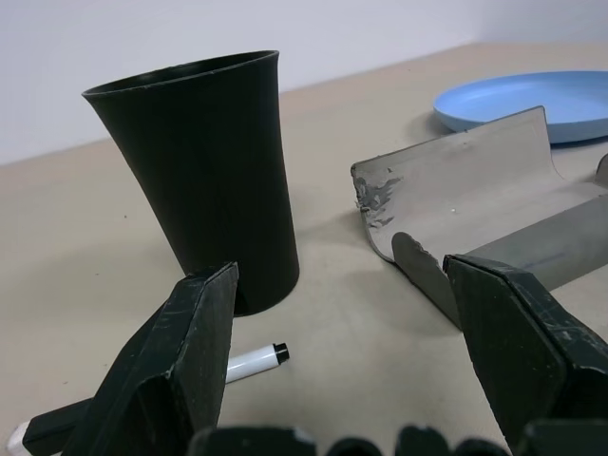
The camera's distance to the spot at (357, 179) comes out to 212 millimeters.
From where the picture was taken, the black-ended marker at (252, 361) is about 154 millimeters away.
The camera is separated from the spot at (184, 104) by 136 millimeters.
The depth of the spot at (595, 305) is 157 millimeters.
